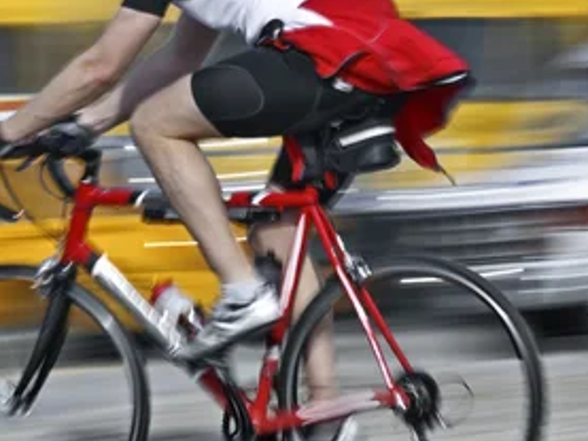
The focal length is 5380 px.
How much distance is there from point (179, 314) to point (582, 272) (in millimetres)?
10928

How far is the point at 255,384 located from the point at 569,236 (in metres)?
11.1

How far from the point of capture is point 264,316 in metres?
13.3

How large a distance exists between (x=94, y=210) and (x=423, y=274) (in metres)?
1.04

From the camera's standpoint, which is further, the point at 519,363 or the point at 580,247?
the point at 580,247

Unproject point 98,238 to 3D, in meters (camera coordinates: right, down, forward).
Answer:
(-0.60, 0.06, 16.60)

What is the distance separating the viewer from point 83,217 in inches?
539

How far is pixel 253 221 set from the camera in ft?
44.3

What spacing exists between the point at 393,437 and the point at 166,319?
68 centimetres

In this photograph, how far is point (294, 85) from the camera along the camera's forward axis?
43.0 ft

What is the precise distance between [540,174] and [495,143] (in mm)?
1992

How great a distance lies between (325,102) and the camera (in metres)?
13.2

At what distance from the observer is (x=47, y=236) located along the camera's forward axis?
45.5ft

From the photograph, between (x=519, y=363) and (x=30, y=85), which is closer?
(x=519, y=363)

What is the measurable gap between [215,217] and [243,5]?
0.53m

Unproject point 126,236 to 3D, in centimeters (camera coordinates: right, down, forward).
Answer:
(-55, 5, 1760)

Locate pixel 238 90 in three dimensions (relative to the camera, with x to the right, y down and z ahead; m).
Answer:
(-0.13, -0.32, 13.07)

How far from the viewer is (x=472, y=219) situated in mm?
25495

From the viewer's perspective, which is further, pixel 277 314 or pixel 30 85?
pixel 30 85

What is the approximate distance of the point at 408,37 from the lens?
13083mm

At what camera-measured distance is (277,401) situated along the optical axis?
44.2 ft
